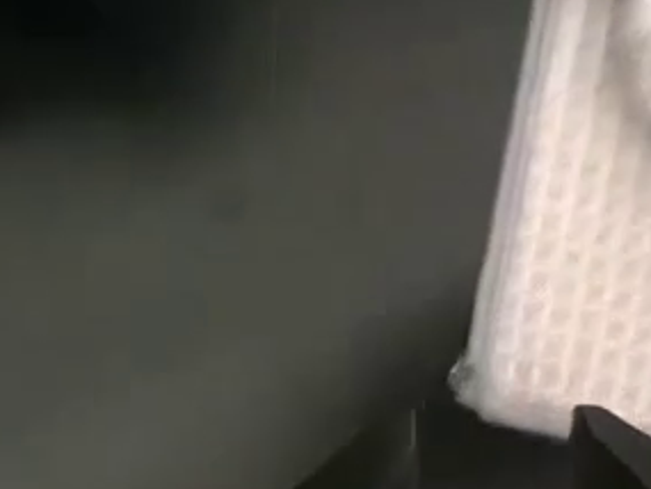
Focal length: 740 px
1. Checking: how far is the surface at column 403, row 250 from my camera right now?
about 185 millimeters
2. What is the distance between the camera and the surface at column 240, row 7?
about 199 millimeters
3. Check whether the distance from the camera to the surface at column 510, row 439 is below 400 millimeters. Yes or no?
yes
4. Estimate the camera's range to the surface at column 131, row 378.
about 197 millimeters
5. If I drew a straight line from the surface at column 193, row 202 to the surface at column 403, row 250, how long would it be?
about 56 millimeters
